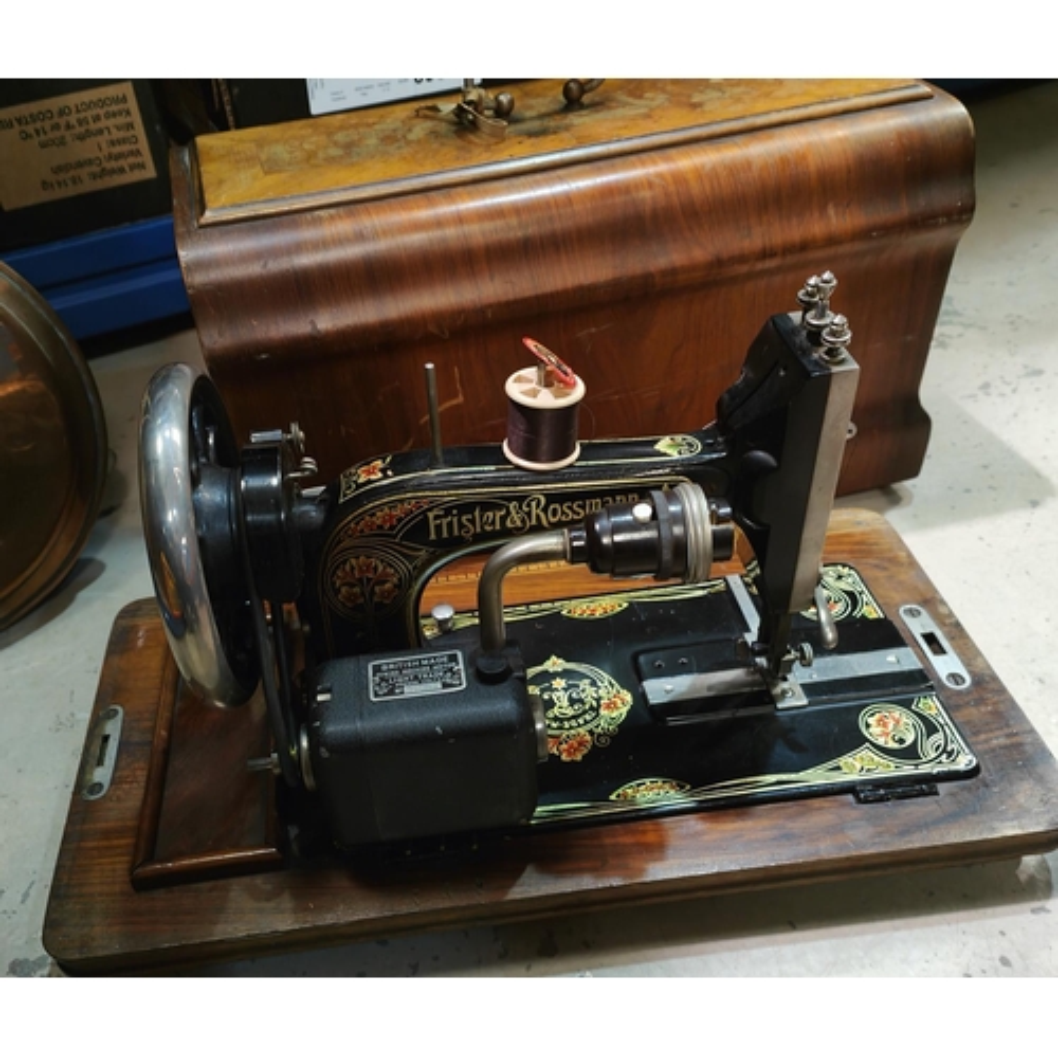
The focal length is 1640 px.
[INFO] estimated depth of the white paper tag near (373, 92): 116.4 cm
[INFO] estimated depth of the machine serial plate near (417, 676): 78.5 cm
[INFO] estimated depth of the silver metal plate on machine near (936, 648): 92.3 cm
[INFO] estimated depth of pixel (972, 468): 118.9 cm
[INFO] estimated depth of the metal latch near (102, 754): 89.9 cm
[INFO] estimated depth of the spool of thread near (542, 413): 78.0 cm
